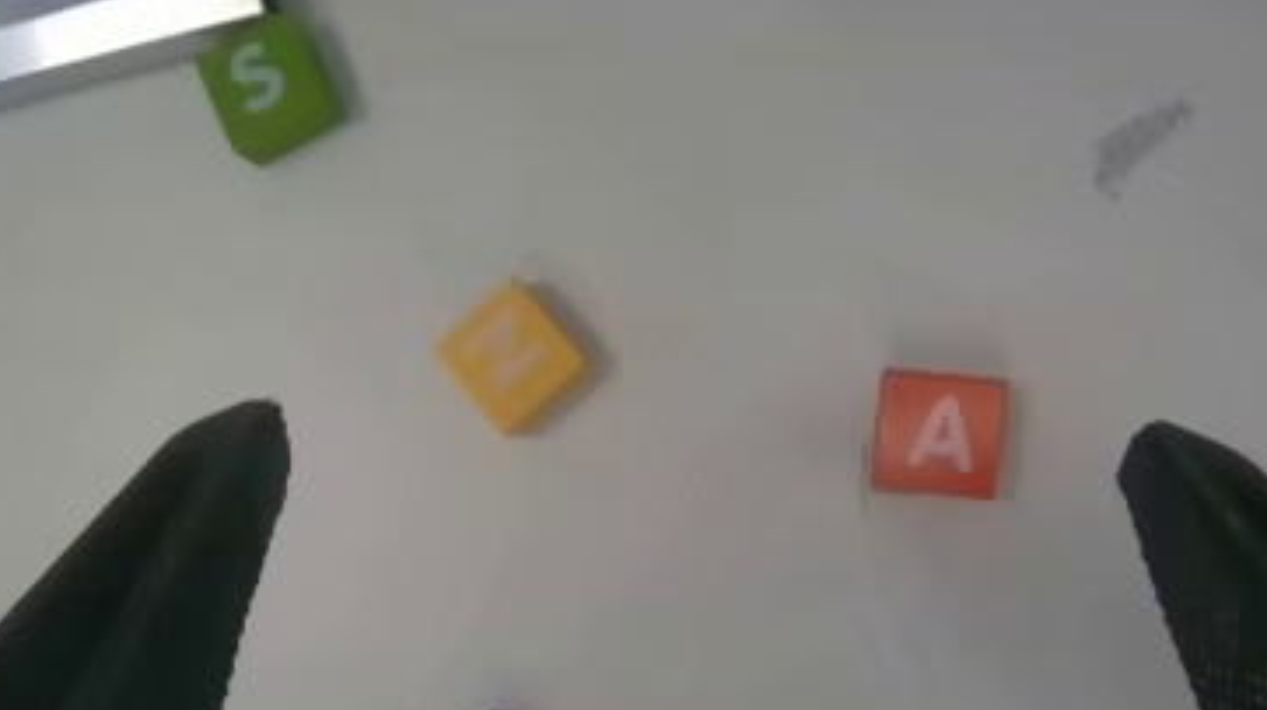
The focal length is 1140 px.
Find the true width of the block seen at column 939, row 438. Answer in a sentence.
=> To fit around the block seen at column 939, row 438, the fingers should spread 31 mm.
